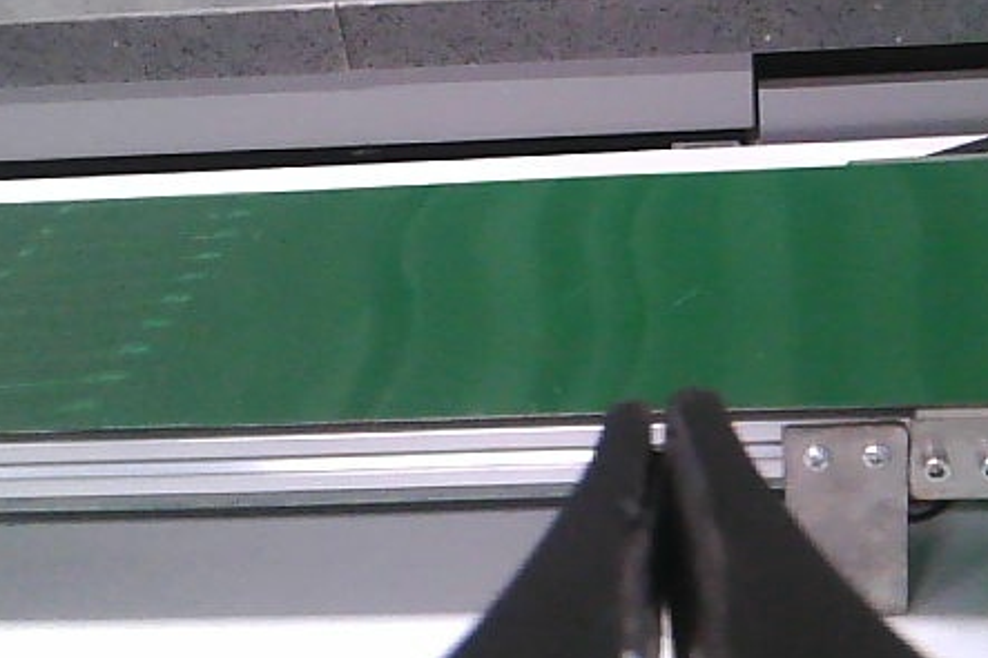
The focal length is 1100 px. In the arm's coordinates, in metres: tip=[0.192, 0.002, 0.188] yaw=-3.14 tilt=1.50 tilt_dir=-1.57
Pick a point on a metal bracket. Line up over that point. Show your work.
Metal bracket: at (846, 469)
Spot straight below the gripper: below the picture
Error right in the picture ≈ 0.042 m
Error up in the picture ≈ 0.145 m
Picture right, in the arm's axes = (cos(yaw), sin(yaw)) = (cos(-3.14), sin(-3.14)) = (-1.000, -0.002)
Picture up, in the arm's axes = (-sin(yaw), cos(yaw)) = (0.002, -1.000)
Move = error right × picture right + error up × picture up = 0.042 × (-1.000, -0.002) + 0.145 × (0.002, -1.000) = (-0.042, -0.145) m
Goal = tip + move = (0.192, 0.002) + (-0.042, -0.145) = (0.150, -0.143) m
Length of the move = √((-0.042)² + (-0.145)²) = 0.151 m
Lined up to begin with (within 0.02 m)? 0.151 ≥ 0.02, so no
